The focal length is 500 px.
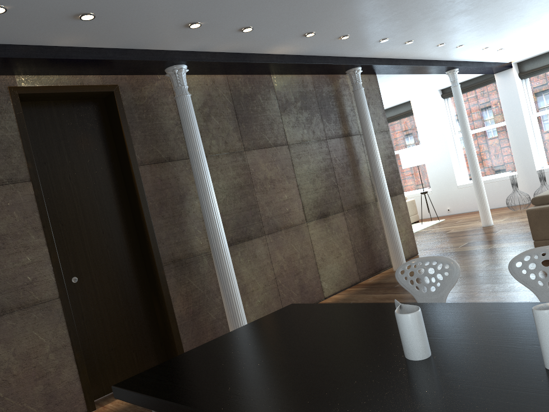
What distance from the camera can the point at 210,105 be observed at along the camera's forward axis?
5524 millimetres

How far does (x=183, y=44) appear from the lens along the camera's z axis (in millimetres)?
4686

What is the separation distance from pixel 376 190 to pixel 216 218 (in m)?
2.90

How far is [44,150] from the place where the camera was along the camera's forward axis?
450 centimetres

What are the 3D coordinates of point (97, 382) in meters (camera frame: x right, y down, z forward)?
(-1.60, 1.59, 4.50)

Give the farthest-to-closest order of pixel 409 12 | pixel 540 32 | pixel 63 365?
1. pixel 540 32
2. pixel 409 12
3. pixel 63 365

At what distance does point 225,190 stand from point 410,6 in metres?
2.74

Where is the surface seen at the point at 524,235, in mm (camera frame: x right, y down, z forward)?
(3687, 435, 7324)

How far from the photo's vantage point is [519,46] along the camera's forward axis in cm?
878

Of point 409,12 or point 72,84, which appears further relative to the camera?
point 409,12

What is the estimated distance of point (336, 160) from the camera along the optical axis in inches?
269

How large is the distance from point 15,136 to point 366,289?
4276mm

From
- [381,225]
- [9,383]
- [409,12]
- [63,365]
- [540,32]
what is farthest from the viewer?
[540,32]

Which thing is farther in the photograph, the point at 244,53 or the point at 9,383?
the point at 244,53

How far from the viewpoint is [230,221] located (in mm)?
5464

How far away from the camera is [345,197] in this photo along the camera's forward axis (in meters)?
6.84

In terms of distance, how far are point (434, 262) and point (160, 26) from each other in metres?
4.79

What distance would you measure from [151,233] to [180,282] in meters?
0.57

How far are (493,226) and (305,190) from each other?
14.2ft

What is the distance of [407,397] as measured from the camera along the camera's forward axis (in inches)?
57.4

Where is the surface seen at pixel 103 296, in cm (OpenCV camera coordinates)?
(-160, 84, 465)

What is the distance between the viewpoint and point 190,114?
497cm

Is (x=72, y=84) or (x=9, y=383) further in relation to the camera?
(x=72, y=84)
